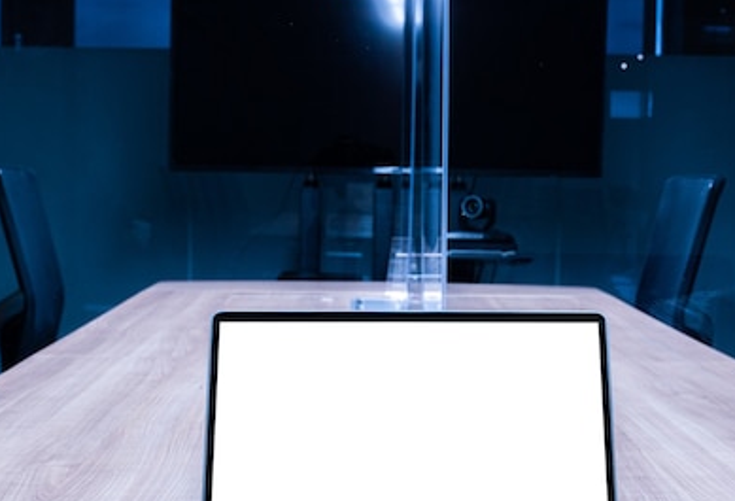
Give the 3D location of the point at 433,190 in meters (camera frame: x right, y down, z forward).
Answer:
(0.14, -0.13, 2.60)

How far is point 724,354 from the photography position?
1743 millimetres

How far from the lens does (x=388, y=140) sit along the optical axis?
3.44m

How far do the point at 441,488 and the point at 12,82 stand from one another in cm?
368

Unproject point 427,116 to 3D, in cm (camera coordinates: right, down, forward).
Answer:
(13, -28, 267)

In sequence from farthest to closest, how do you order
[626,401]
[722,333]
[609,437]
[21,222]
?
[21,222] > [722,333] > [626,401] > [609,437]

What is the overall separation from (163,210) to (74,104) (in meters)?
0.44

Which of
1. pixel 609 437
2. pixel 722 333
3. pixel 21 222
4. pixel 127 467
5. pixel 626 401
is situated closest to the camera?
pixel 609 437

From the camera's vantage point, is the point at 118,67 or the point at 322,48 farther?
the point at 118,67

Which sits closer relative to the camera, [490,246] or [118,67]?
[490,246]

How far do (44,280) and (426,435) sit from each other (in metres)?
2.34

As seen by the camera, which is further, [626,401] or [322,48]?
[322,48]

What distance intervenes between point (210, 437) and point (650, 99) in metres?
2.18

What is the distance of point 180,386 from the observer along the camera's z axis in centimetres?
151

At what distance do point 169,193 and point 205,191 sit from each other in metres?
0.12

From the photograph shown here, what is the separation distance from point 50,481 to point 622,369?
0.84m

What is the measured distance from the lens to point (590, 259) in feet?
10.4

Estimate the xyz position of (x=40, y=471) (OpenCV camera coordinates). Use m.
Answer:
(-0.28, 0.19, 1.07)

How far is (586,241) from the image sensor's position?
320cm

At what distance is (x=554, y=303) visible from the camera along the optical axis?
2437 mm

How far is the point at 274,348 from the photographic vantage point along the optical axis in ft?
2.73

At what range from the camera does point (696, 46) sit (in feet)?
8.66

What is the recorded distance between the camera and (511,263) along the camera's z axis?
3204 millimetres
